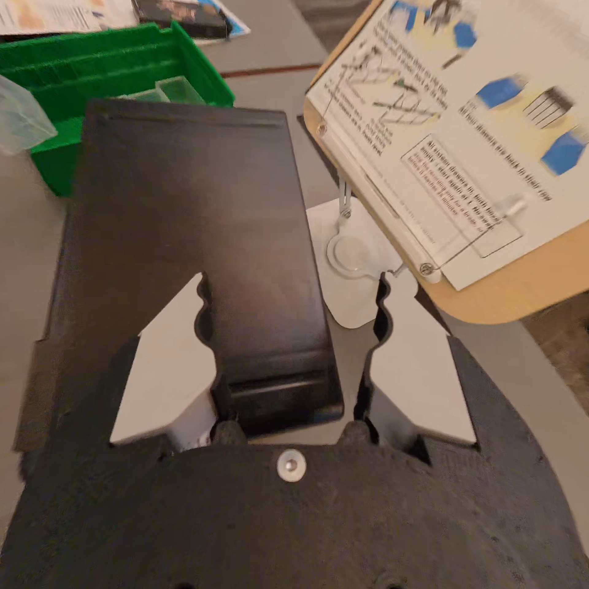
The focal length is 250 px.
The camera sees the point at (x=17, y=231) at a depth of 14 inches.
The camera sees the point at (x=408, y=191) at a depth of 10 inches.
From the camera's viewpoint, the farther of the point at (x=264, y=11) and the point at (x=572, y=122) is the point at (x=264, y=11).
The difference in camera distance, the point at (x=379, y=4) minus the point at (x=202, y=115), is 2 inches.
